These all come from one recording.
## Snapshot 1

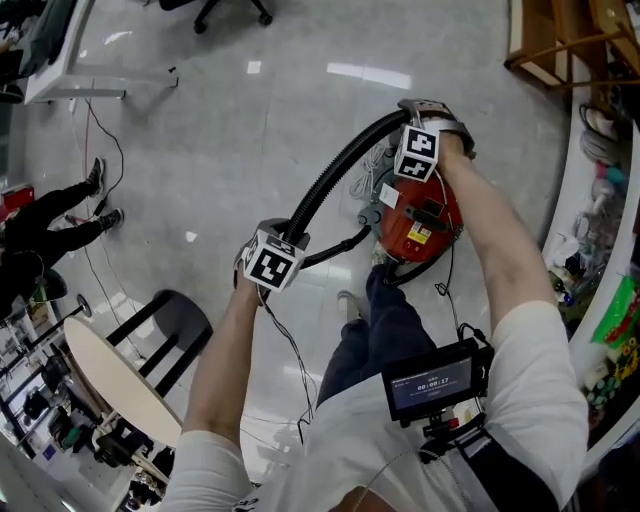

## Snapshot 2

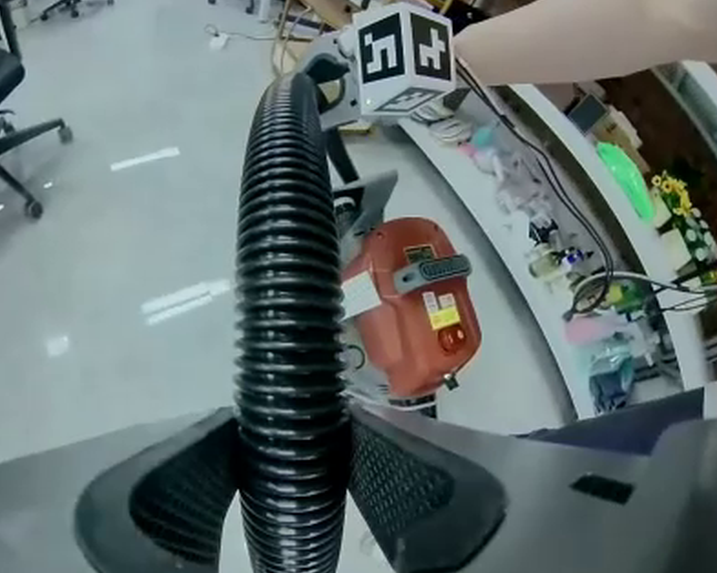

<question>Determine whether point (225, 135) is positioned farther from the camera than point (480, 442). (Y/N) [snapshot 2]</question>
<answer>Y</answer>
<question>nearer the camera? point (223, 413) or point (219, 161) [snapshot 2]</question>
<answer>point (223, 413)</answer>
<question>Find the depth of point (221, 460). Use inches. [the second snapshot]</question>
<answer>3.4 inches</answer>
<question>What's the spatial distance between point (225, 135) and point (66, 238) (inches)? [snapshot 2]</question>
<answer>27.5 inches</answer>
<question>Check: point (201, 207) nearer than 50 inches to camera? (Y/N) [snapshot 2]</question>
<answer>Y</answer>
